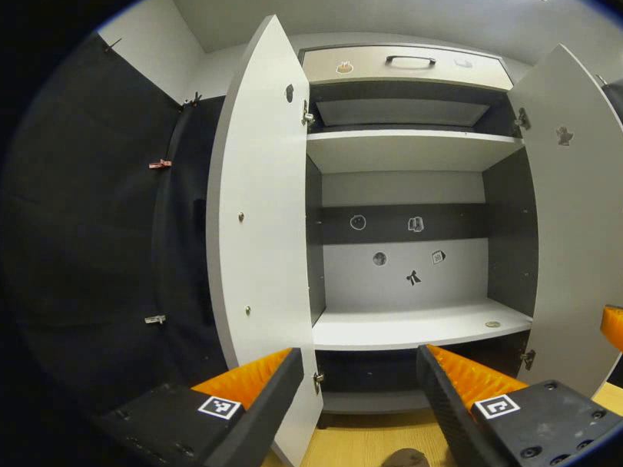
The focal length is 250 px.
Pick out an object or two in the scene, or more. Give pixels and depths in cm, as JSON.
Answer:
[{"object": "white shelf", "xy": [418, 327], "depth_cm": 44.3}]

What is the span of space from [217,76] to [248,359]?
1561mm

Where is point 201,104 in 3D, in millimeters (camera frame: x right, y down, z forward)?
(-630, -766, 1051)

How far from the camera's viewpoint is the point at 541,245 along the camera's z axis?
319 millimetres

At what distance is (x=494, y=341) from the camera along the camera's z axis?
474 mm

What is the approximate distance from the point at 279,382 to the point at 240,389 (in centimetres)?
2.2

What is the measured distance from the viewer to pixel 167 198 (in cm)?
95.7

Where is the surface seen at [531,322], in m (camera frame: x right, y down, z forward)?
(0.439, 0.216, 0.318)

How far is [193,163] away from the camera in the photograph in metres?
1.008

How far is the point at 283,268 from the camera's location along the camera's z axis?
33.3cm

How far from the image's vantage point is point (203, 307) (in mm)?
938

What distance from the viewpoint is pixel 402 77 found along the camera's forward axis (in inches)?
16.20

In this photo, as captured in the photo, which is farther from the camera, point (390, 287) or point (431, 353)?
point (390, 287)

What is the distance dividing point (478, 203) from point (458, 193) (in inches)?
2.91

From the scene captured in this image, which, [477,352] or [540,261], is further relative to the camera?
[477,352]

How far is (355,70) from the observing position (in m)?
0.435

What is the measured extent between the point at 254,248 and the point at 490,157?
60.1 centimetres

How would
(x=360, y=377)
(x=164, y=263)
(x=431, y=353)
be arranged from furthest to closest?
(x=164, y=263), (x=360, y=377), (x=431, y=353)
